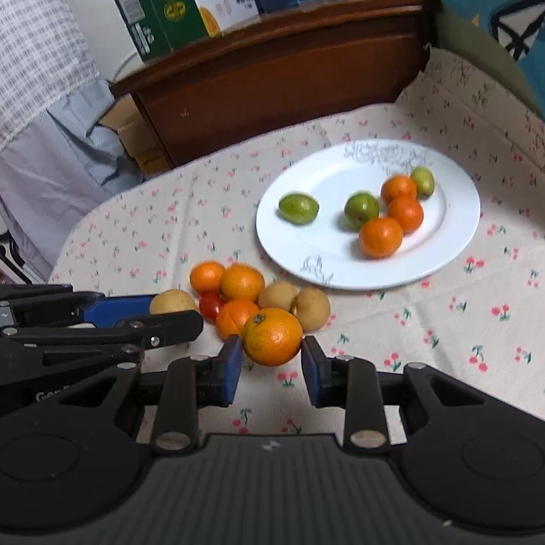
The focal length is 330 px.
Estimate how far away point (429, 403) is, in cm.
6.6
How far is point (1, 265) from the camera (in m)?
0.699
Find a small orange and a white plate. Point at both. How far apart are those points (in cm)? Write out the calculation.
Small orange: pixel (235, 312), depth ≈ 22.9 cm
White plate: pixel (322, 252), depth ≈ 26.5 cm
Difference in the image plane ≈ 7.9 cm
Depth difference = 26.5 − 22.9 = 3.6 cm
Straight-line distance = √(difference in the image plane² + depth difference²) = √(7.9² + 3.6²) = 8.7 cm
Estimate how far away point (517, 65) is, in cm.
18.3
